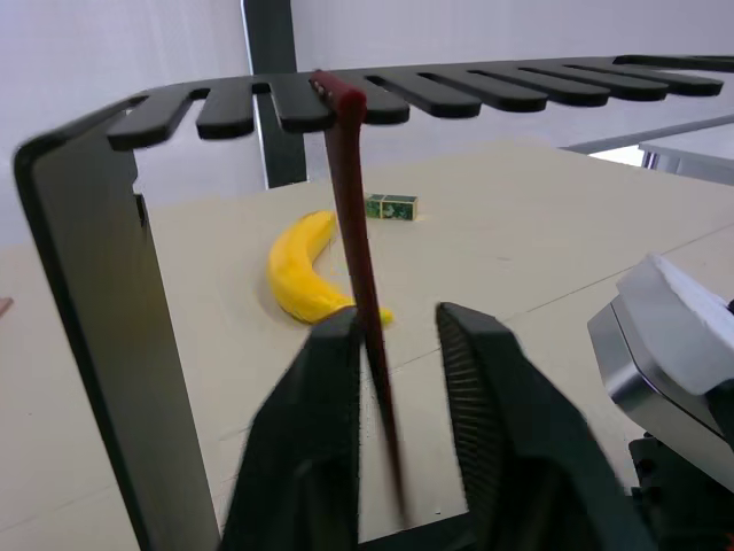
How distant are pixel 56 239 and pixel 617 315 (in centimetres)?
11.9

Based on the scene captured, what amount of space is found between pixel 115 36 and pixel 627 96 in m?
0.661

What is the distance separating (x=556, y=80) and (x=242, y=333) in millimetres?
267

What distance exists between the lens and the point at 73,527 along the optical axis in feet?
0.624

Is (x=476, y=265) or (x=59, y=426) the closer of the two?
(x=59, y=426)

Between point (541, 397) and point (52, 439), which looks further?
point (52, 439)

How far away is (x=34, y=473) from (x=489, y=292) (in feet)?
0.973

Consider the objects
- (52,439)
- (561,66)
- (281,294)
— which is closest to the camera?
(561,66)

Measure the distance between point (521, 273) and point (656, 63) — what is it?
0.950 ft

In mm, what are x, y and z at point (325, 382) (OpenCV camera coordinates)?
(-6, 16, 68)

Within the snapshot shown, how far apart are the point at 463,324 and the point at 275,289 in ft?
0.856

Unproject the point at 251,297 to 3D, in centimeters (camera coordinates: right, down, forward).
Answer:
(-9.0, 1.8, 35.1)

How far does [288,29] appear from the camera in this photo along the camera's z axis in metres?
0.644

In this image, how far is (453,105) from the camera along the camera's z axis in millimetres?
69

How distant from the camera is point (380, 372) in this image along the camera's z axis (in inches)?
4.03

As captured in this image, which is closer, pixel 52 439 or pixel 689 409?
pixel 689 409

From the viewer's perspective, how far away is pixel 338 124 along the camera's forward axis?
2.69 inches

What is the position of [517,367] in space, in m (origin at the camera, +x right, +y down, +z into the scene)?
(0.023, 0.015, 0.070)

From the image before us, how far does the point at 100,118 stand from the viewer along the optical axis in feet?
0.257

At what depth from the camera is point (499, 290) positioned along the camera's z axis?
0.349 metres

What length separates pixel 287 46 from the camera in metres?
0.653

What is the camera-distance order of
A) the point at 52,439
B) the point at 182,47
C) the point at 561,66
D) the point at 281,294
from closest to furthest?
the point at 561,66
the point at 52,439
the point at 281,294
the point at 182,47

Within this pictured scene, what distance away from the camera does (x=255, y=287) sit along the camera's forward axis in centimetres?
36.4
